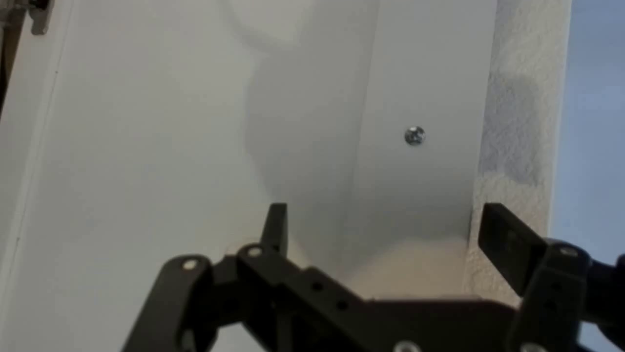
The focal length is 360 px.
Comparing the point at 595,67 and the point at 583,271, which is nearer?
the point at 583,271

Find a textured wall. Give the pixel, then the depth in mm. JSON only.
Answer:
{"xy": [517, 122], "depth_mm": 200}

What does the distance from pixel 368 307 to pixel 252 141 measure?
15.0 centimetres

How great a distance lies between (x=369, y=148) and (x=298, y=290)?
0.11 meters

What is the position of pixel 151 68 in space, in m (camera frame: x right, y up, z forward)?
(-0.117, 0.077, 0.255)

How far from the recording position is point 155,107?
0.813ft

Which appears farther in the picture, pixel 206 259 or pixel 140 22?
pixel 140 22

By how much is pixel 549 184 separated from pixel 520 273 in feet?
0.27

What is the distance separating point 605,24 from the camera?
0.685ft

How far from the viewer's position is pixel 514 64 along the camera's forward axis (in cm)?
20.5

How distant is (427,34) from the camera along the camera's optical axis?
0.18 m

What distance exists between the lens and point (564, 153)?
0.671 ft

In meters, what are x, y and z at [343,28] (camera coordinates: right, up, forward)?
(0.016, 0.084, 0.204)

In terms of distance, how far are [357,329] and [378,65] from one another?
0.478ft

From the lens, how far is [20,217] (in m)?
0.28

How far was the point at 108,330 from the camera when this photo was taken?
23.5 centimetres

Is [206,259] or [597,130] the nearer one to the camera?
[206,259]

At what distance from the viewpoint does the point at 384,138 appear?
0.18m
